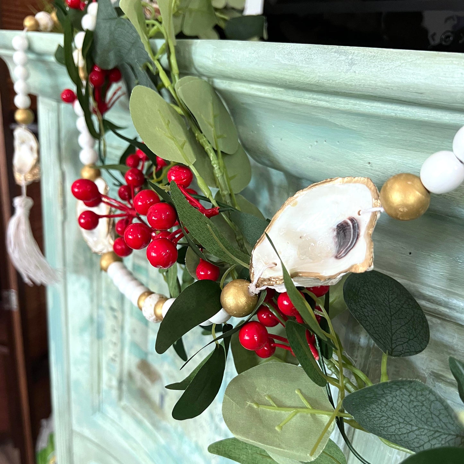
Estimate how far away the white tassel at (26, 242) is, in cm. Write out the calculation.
Endpoints: (16, 196), (48, 285)
Actual size ≈ 14.8 cm
Apparent size = sqrt((48 - 16)^2 + (285 - 196)^2) = 95 px
Focal length ≈ 390 px
Depth = focal length * actual size / apparent size = 390 * 14.8 / 95 = 60.8 cm
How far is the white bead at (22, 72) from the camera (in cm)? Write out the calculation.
Endpoints: (13, 73), (29, 73)
Actual size ≈ 2.0 cm
Apparent size = 29 - 13 = 16 px
Depth = focal length * actual size / apparent size = 390 * 2.0 / 16 = 48.8 cm
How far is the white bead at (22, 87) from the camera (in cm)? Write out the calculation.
Endpoints: (13, 87), (29, 87)
Actual size ≈ 2.0 cm
Apparent size = 29 - 13 = 16 px
Depth = focal length * actual size / apparent size = 390 * 2.0 / 16 = 48.8 cm
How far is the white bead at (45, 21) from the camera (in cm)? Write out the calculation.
Endpoints: (44, 11), (44, 31)
Actual size ≈ 2.7 cm
Apparent size = 31 - 11 = 20 px
Depth = focal length * actual size / apparent size = 390 * 2.7 / 20 = 52.6 cm
